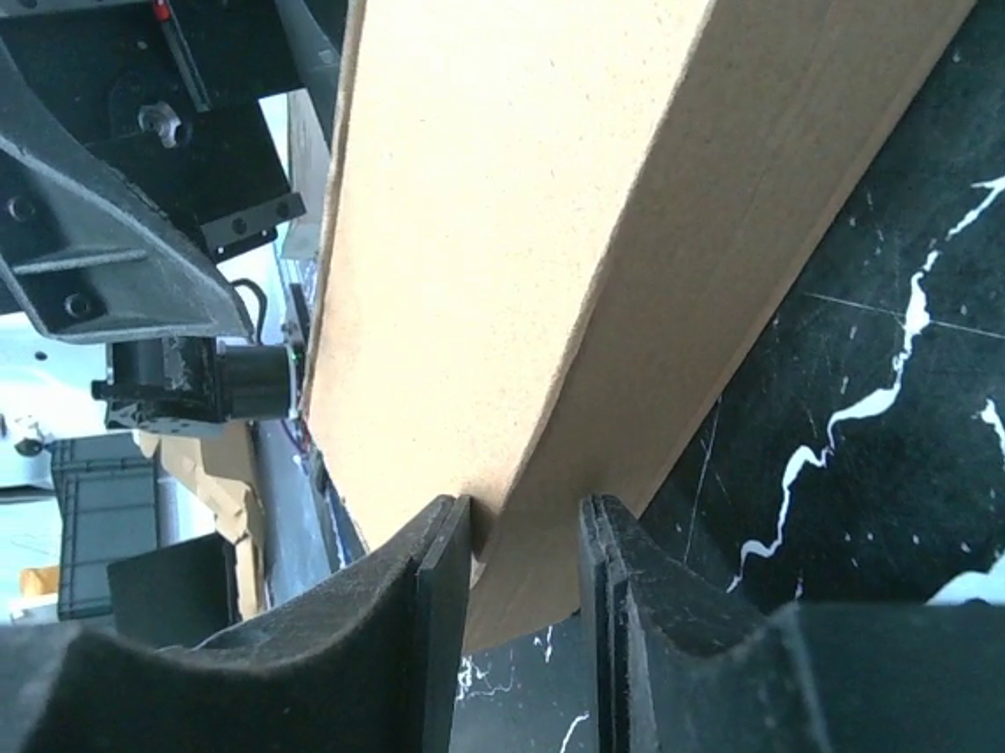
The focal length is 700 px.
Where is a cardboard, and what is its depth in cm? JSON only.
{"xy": [585, 192], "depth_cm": 10.1}
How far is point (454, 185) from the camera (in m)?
0.13
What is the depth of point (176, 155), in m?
0.23
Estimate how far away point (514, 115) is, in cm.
11.1
